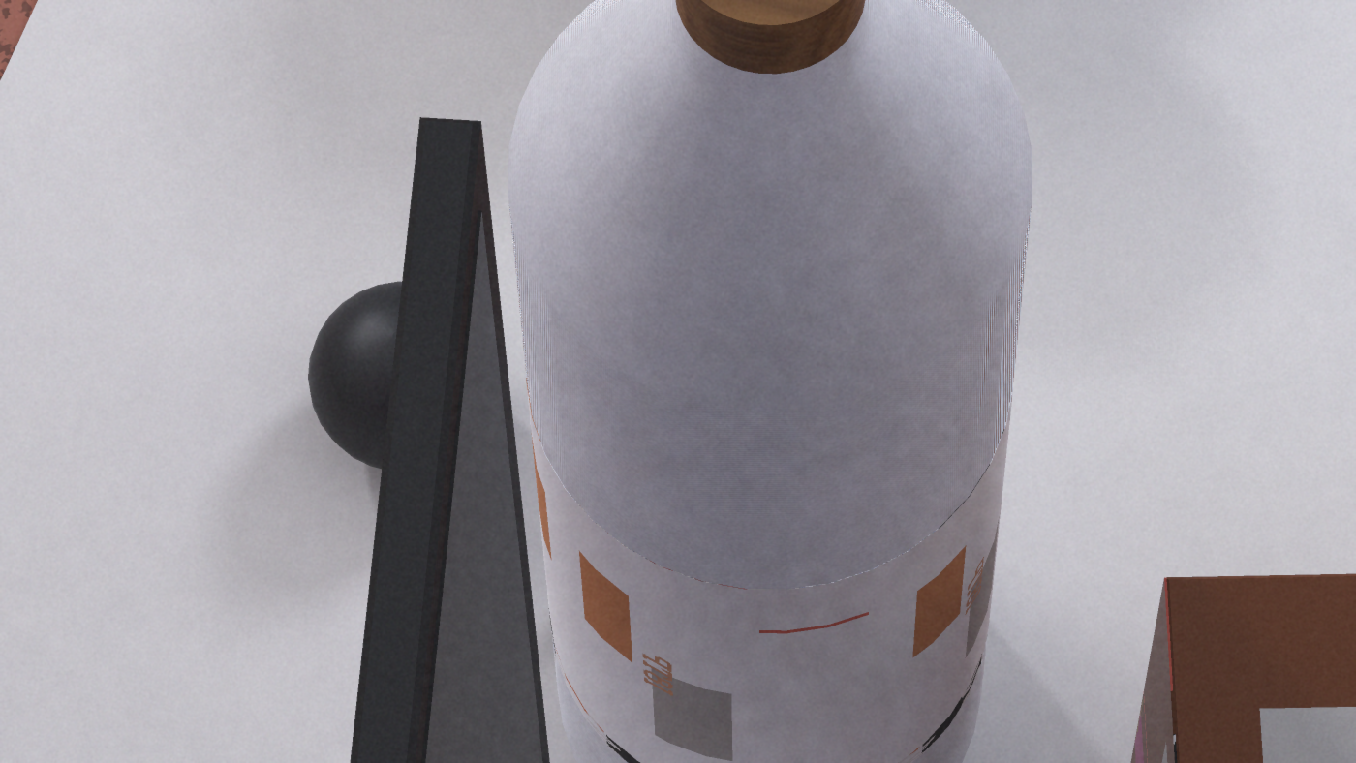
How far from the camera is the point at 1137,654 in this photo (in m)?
1.092

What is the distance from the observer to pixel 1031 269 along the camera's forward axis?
112.9 centimetres

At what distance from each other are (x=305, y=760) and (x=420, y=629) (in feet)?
1.436

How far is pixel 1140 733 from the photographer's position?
3.358 ft

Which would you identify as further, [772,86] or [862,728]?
[862,728]

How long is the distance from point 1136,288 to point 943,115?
28.3cm

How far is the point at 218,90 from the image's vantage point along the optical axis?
115.0 centimetres

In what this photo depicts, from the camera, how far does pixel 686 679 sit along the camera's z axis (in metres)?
0.979

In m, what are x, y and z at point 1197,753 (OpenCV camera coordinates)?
(0.093, 0.067, 0.946)

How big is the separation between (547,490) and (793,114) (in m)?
0.153

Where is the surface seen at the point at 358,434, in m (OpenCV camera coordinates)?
(-0.066, 0.011, 1.085)

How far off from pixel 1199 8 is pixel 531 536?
0.192 metres

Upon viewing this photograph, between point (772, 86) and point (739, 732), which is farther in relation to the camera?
point (739, 732)

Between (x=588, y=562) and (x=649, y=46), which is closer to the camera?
(x=649, y=46)

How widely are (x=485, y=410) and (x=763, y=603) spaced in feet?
0.761

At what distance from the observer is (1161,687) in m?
0.971

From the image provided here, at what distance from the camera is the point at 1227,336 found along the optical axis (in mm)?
1122

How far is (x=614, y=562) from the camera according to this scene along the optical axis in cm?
94.7

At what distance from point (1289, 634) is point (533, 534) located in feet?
0.677

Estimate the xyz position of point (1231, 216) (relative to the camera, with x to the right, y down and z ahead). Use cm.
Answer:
(11.9, -3.6, 113.3)

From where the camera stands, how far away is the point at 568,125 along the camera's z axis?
0.860 meters
